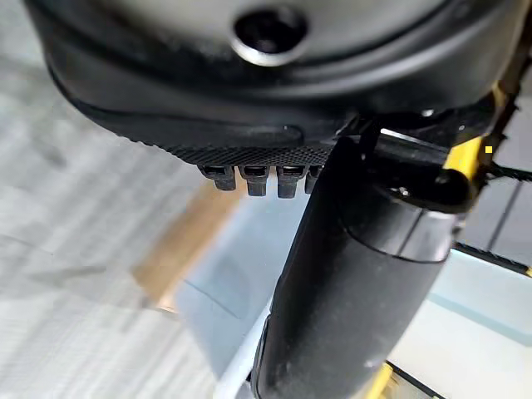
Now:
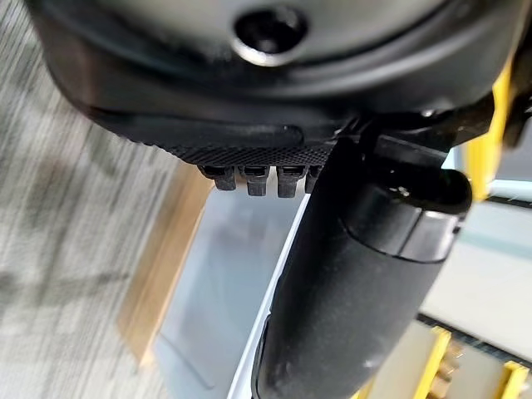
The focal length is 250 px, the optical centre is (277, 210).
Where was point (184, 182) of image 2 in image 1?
hidden
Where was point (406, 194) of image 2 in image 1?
on the gripper
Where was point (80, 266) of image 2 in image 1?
[143, 202]
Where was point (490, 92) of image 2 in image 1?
on the gripper
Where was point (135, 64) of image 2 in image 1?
on the gripper
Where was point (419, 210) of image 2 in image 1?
on the gripper
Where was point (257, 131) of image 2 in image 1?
on the gripper
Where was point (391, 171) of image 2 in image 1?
on the gripper
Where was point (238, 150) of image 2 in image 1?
on the gripper
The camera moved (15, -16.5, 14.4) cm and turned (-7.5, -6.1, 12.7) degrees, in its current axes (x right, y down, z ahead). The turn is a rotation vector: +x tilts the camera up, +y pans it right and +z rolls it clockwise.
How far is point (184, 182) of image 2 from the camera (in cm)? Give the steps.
Same point in image 1: hidden, so can't triangulate
Estimated depth ≈ 61.4 cm
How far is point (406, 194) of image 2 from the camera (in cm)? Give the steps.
Same point in image 1: it moves with the camera, so can't triangulate
Estimated depth ≈ 6.0 cm
